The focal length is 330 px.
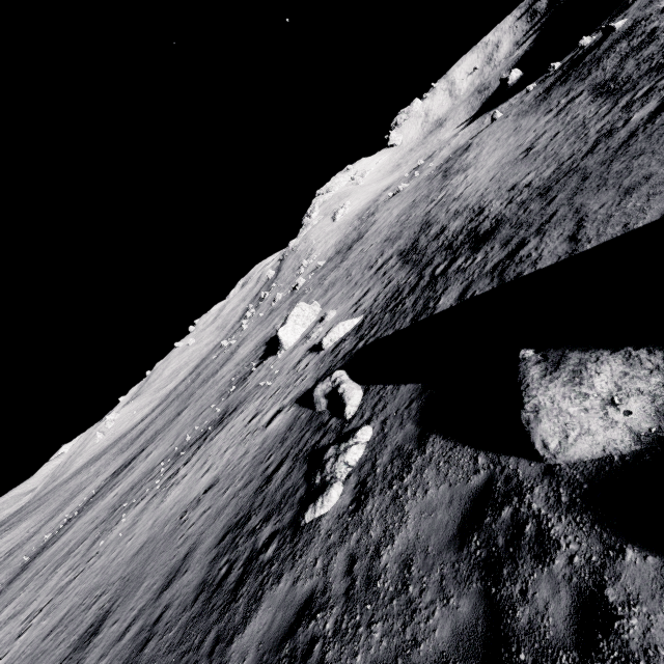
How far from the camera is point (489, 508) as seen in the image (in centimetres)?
519

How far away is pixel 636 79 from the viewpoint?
1906cm

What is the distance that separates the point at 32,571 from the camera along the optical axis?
2850 cm

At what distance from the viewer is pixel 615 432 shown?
14.9 ft

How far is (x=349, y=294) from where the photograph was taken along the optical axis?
99.7 feet

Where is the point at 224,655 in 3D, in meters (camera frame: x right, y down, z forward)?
(-2.28, 6.86, 7.04)

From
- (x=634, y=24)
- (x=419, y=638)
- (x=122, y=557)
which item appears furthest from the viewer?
(x=634, y=24)

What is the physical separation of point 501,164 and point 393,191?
55577 millimetres

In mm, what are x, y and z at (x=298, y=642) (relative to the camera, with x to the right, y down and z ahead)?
(-607, 5590, 5973)

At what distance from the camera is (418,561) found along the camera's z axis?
5430 millimetres

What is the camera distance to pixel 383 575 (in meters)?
5.74

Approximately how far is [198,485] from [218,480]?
236 centimetres

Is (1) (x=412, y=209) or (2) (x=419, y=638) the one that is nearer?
(2) (x=419, y=638)

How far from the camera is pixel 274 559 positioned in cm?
832

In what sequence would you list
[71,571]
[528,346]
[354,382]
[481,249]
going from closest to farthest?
[528,346] → [354,382] → [481,249] → [71,571]

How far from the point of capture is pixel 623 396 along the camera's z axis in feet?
15.3

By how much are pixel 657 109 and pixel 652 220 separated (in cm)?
993

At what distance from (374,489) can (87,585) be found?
19.3m

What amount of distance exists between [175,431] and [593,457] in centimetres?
3864

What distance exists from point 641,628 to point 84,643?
18069mm

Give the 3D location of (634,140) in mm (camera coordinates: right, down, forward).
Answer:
(11059, -7000, 12141)

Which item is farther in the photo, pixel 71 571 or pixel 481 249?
pixel 71 571

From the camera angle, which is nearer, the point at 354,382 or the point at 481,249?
the point at 354,382
